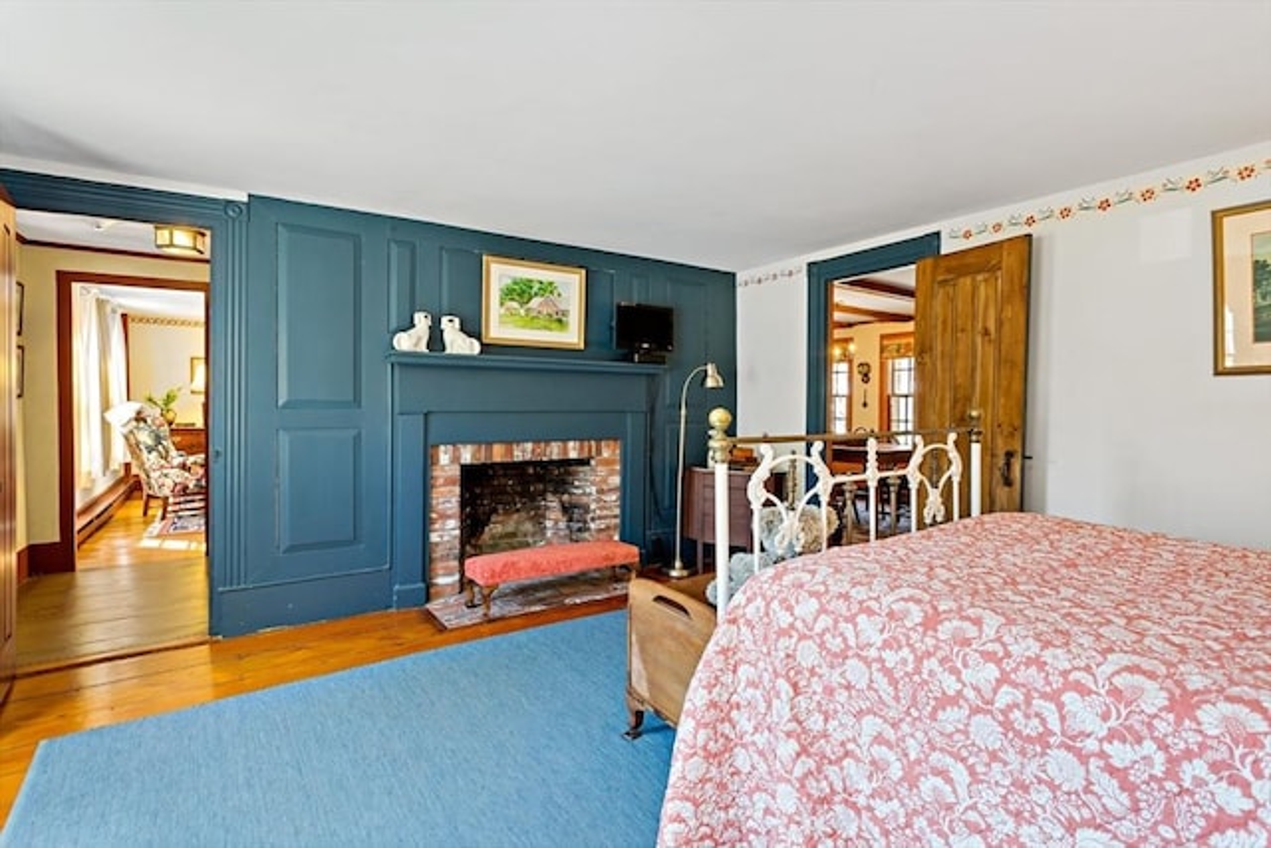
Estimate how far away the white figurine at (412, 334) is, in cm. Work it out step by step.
Edge pixels: (417, 311), (417, 352)
True size ≈ 23.8 cm
Size in pixels = 352 - 311 = 41 px
Focal length ≈ 630 px
Depth = focal length * true size / size in pixels = 630 * 23.8 / 41 = 365.7 cm
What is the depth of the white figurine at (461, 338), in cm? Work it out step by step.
Edge pixels: (442, 341), (480, 341)
True size ≈ 22.2 cm
Size in pixels = 480 - 442 = 38 px
Depth = focal length * true size / size in pixels = 630 * 22.2 / 38 = 368.1 cm
